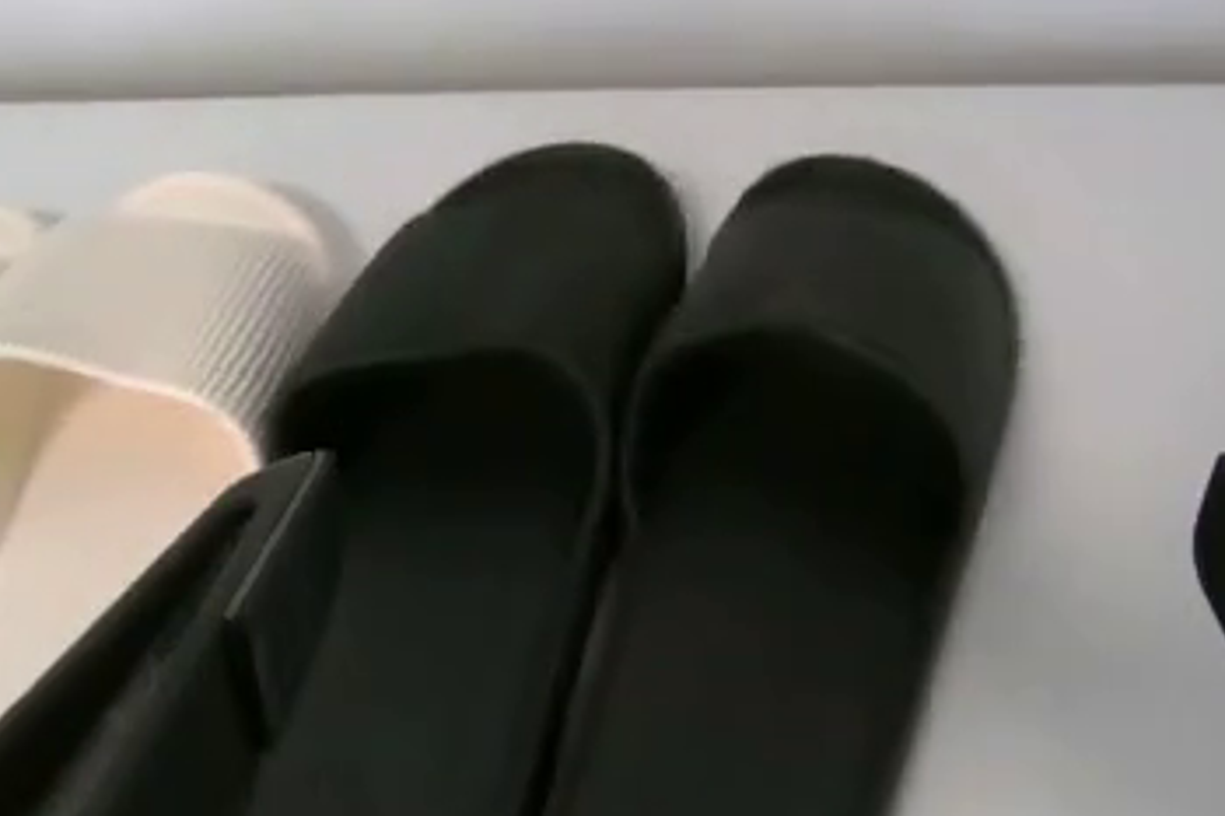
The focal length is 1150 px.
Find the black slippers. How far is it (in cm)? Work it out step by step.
Pixel: (635, 551)
Opposite edges: (617, 537), (939, 633)
Size in the image = √((939 - 617)² + (633 - 537)²) = 336 px
Actual size ≈ 8.8 cm
Distance = focal length · actual size / size in the image = 1150 · 8.8 / 336 = 30.1 cm
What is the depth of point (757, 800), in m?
0.278
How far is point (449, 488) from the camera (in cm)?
31.6
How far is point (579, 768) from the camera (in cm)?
28.6
